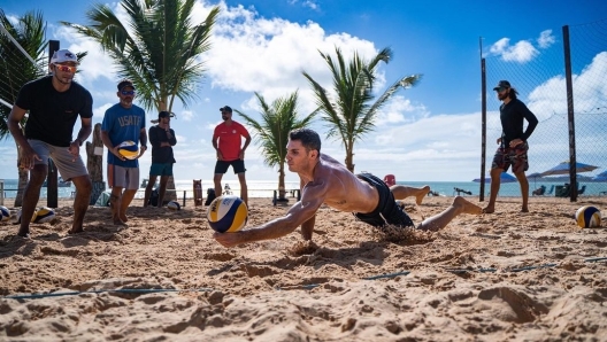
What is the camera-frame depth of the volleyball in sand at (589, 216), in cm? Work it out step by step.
Edges: (575, 216), (601, 216)
Actual size parallel to the image plane ≈ 28.0 cm
Apparent size = 601 - 575 = 26 px
Focal length ≈ 420 px
Depth = focal length × actual size / apparent size = 420 × 28.0 / 26 = 452.3 cm
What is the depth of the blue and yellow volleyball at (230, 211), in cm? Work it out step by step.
Edges: (207, 214), (248, 214)
Actual size parallel to the image plane ≈ 27.4 cm
Apparent size = 248 - 207 = 41 px
Depth = focal length × actual size / apparent size = 420 × 27.4 / 41 = 280.7 cm
